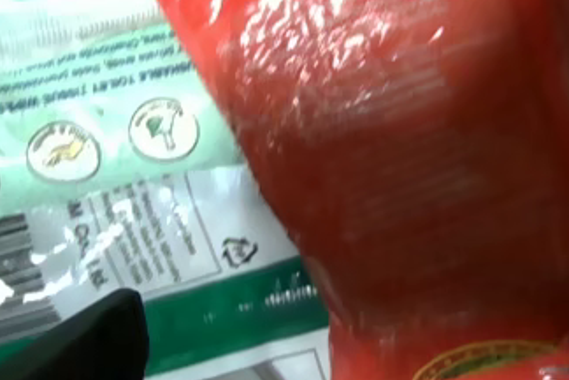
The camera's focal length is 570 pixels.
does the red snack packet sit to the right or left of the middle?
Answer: Right
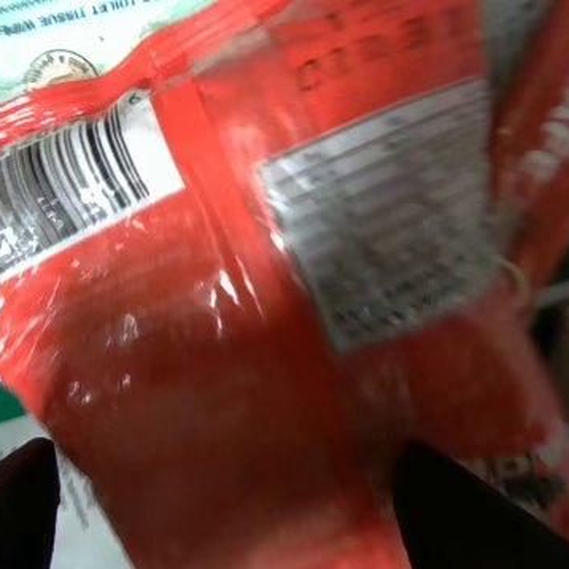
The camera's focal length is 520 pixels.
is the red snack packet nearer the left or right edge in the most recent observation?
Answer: Left
